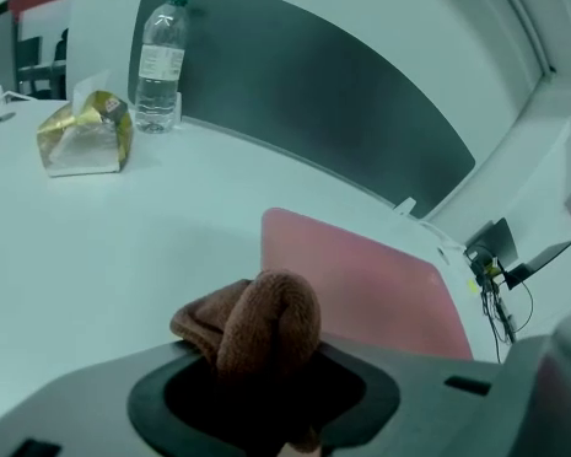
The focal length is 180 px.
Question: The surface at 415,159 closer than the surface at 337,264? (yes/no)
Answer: No

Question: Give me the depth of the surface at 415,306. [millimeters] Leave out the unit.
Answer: 241

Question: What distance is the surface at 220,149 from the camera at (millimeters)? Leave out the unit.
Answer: 285

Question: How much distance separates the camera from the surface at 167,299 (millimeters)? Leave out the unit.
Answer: 110

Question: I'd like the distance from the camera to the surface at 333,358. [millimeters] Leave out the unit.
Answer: 75

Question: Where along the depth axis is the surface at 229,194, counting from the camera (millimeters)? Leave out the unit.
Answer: 217

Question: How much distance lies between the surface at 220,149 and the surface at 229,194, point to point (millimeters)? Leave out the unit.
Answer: 120

